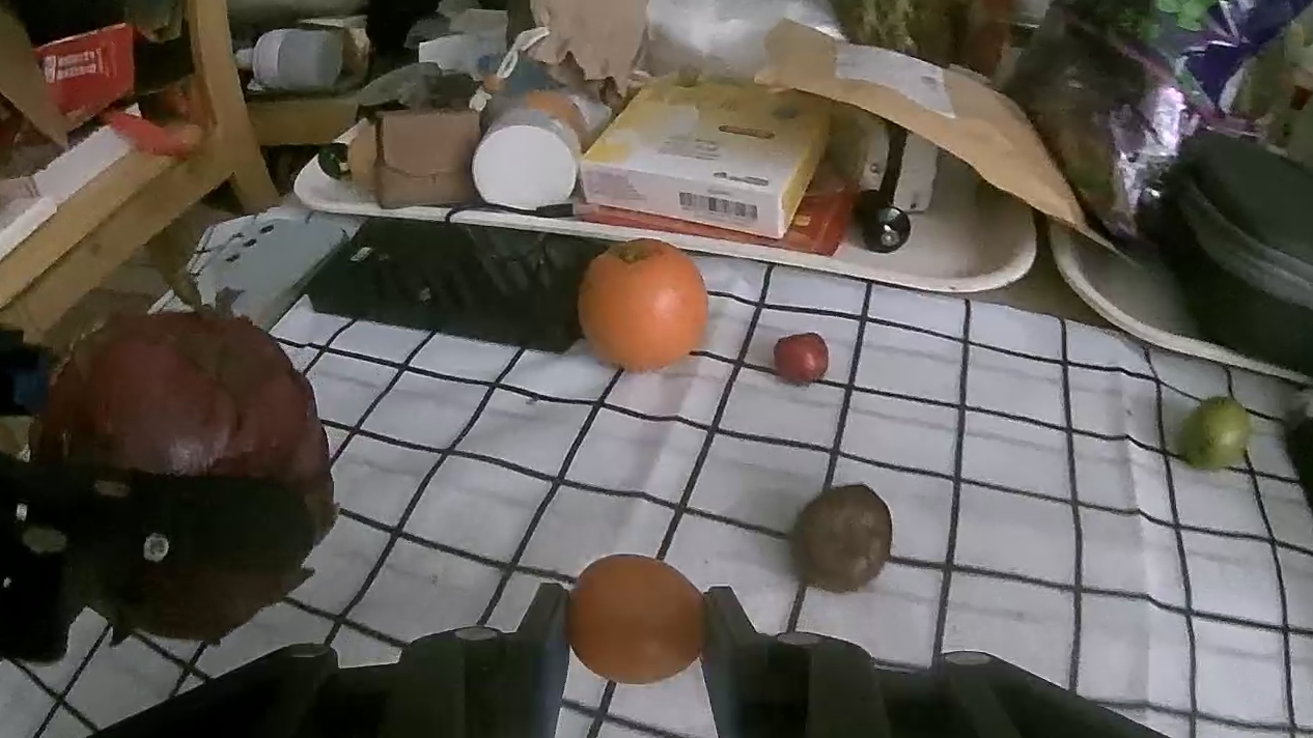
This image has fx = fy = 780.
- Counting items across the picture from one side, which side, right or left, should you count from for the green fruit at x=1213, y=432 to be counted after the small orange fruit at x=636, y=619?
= left
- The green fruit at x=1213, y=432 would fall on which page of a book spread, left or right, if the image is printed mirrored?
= left
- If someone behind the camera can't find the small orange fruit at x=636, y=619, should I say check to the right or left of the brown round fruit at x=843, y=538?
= left
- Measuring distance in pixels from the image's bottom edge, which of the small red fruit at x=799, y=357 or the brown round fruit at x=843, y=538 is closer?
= the brown round fruit
